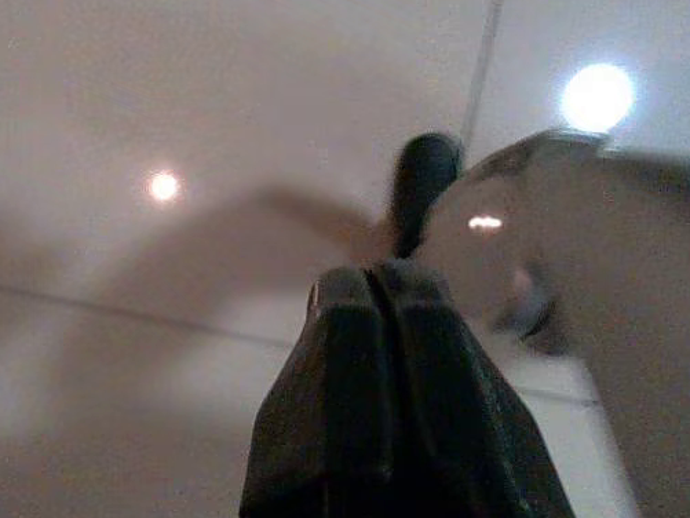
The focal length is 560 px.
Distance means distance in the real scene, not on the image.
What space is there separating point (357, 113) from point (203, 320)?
0.886 feet

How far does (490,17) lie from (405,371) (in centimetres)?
55.6

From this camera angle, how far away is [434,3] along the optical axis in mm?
545

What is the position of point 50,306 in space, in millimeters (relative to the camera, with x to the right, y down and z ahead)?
(-324, 52, 610)

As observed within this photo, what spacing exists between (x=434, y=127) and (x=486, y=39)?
0.326 feet

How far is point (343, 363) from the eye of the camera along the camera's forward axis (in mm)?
69

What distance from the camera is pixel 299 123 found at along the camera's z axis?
1.863ft

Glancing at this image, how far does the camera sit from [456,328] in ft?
0.25

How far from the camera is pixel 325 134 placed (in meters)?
0.57

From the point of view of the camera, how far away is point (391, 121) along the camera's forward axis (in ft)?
1.86

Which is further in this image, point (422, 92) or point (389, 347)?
point (422, 92)

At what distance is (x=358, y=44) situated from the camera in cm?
55.2

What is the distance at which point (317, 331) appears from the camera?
75 millimetres

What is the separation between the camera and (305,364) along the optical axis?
0.07m

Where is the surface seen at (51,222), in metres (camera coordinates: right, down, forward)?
(-0.311, -0.039, 0.585)

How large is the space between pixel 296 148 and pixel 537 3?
27.6 centimetres

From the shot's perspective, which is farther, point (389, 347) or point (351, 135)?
point (351, 135)

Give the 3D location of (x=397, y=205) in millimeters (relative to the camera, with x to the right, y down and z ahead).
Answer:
(53, -54, 570)

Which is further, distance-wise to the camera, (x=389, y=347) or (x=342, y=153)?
(x=342, y=153)

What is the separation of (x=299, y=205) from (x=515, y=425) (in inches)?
20.58

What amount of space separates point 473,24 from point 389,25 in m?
0.08
